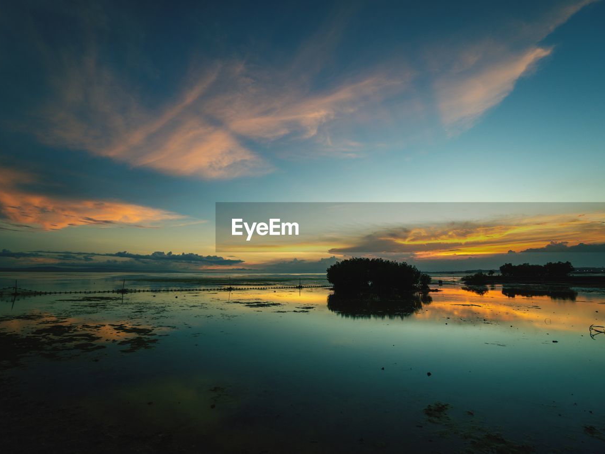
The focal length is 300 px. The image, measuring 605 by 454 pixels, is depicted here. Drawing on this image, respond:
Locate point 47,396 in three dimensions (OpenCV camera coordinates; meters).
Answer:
(-10.32, 6.96, 12.56)

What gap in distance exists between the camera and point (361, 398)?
12217mm

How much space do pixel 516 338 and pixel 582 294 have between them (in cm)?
5628

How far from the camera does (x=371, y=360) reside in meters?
17.5

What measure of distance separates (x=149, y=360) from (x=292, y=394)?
32.0 ft

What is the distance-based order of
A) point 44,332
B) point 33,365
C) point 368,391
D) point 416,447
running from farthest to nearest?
point 44,332, point 33,365, point 368,391, point 416,447

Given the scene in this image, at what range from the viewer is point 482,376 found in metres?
14.6

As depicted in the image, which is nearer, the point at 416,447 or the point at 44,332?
the point at 416,447

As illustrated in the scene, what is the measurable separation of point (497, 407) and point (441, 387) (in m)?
2.53

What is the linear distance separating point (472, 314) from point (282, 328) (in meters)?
23.5

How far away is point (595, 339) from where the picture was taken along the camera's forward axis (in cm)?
2113

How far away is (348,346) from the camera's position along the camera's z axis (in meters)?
21.0

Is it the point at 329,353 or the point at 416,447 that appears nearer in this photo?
the point at 416,447

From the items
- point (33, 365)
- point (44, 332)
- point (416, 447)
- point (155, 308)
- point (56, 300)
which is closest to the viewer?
point (416, 447)

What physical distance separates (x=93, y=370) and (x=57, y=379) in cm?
152

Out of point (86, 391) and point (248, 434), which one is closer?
point (248, 434)

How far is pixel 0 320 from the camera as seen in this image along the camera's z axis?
29.3 meters

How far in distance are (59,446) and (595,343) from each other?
30647 mm

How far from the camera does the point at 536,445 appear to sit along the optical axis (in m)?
8.45

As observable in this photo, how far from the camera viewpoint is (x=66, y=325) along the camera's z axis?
90.1 feet

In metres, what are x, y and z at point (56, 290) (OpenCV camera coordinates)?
(-52.75, 13.96, 66.58)

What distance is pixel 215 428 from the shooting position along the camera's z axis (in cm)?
993

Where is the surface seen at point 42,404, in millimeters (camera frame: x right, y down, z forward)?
(-9953, 6879, 11900)
